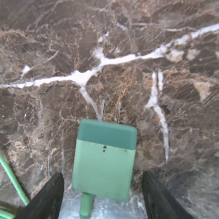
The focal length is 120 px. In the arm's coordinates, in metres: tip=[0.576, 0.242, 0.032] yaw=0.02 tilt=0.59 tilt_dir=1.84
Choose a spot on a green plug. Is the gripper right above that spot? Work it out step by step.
Green plug: pixel (104, 161)
Where the gripper would land: (101, 178)
Offset right in the image ≈ 0.004 m
Offset up in the image ≈ 0.017 m
Image right, in the arm's axes = (cos(yaw), sin(yaw)) = (cos(0.02), sin(0.02)) = (1.000, 0.020)
Image up, in the arm's axes = (-sin(yaw), cos(yaw)) = (-0.020, 1.000)
Move = offset right × image right + offset up × image up = 0.004 × (1.000, 0.020) + 0.017 × (-0.020, 1.000) = (0.004, 0.017) m
Goal = tip + move = (0.576, 0.242) + (0.004, 0.017) = (0.580, 0.259) m
Distance to move = √(0.004² + 0.017²) = 0.017 m
Lined up (within 0.02 m)? 0.017 < 0.02, so yes
